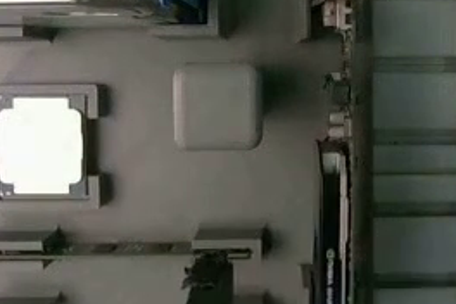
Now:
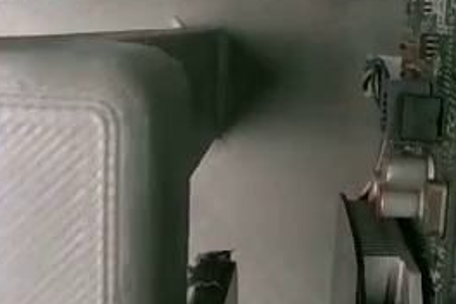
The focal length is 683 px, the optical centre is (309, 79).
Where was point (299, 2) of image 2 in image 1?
[291, 49]
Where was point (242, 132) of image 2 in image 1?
[265, 117]
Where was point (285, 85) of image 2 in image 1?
[286, 92]
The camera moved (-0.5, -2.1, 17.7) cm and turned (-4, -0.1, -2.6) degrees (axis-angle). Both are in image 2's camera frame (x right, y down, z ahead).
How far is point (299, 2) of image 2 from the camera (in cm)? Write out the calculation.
Match in image 1: (291, 49)
Lens distortion: small
Corrected for the turn = (291, 49) rotated by (4, 0.1, 2.6) degrees = (295, 0)
Disparity in x = 295 - 299 = -4 px, too small to triangulate
Estimated depth: about 18.6 cm
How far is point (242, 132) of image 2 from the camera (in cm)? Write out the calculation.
Match in image 1: (265, 117)
Lens distortion: small
Corrected for the turn = (265, 117) rotated by (4, 0.1, 2.6) degrees = (266, 67)
Disparity in y = 67 - 132 = -65 px
Pixels from centre = 67 - 79 = -12 px
Depth = (focal length * move down - pixels from centre * move ahead) / disparity = (683 * (-2.1) - (-12) * 17.7) / (-65) = (-1434.3 - (-212.4)) / (-65) = -1221.9 / (-65) = 18.8 cm
